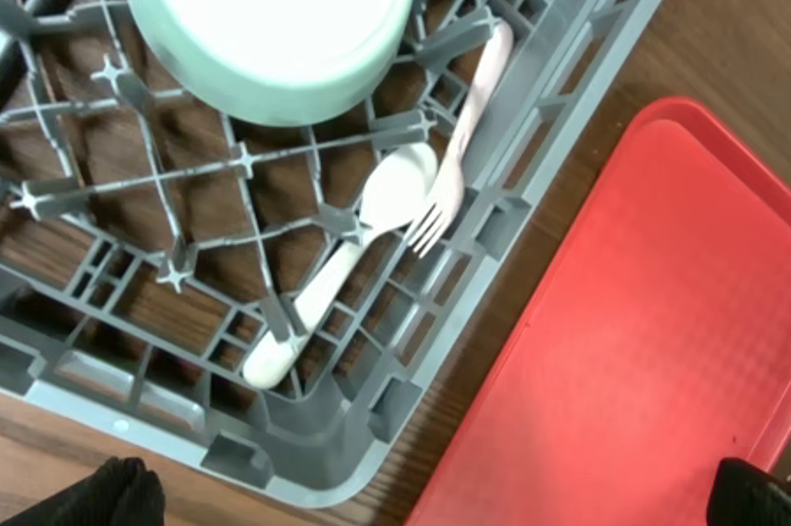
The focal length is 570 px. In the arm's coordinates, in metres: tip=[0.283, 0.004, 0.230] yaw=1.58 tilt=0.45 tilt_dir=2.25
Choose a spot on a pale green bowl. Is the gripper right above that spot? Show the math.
Pale green bowl: pixel (268, 20)
Going straight down, the gripper lands at: (279, 270)
Gap right in the picture ≈ -0.011 m
Gap up in the picture ≈ 0.107 m
Picture right, in the arm's axes = (cos(yaw), sin(yaw)) = (cos(1.58), sin(1.58)) = (-0.009, 1.000)
Picture up, in the arm's axes = (-sin(yaw), cos(yaw)) = (-1.000, -0.009)
Move = gap right × picture right + gap up × picture up = -0.011 × (-0.009, 1.000) + 0.107 × (-1.000, -0.009) = (-0.107, -0.012) m
Goal = tip + move = (0.283, 0.004) + (-0.107, -0.012) = (0.176, -0.008) m
Distance to move = √((-0.107)² + (-0.012)²) = 0.108 m
Lined up (within 0.02 m)? 0.108 ≥ 0.02, so no
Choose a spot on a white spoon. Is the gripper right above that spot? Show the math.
White spoon: pixel (340, 257)
Going straight down, the gripper lands at: (279, 270)
Gap right in the picture ≈ 0.031 m
Gap up in the picture ≈ 0.009 m
Picture right, in the arm's axes = (cos(yaw), sin(yaw)) = (cos(1.58), sin(1.58)) = (-0.009, 1.000)
Picture up, in the arm's axes = (-sin(yaw), cos(yaw)) = (-1.000, -0.009)
Move = gap right × picture right + gap up × picture up = 0.031 × (-0.009, 1.000) + 0.009 × (-1.000, -0.009) = (-0.009, 0.031) m
Goal = tip + move = (0.283, 0.004) + (-0.009, 0.031) = (0.274, 0.035) m
Distance to move = √((-0.009)² + 0.031²) = 0.032 m
Lined up (within 0.02 m)? 0.032 ≥ 0.02, so no
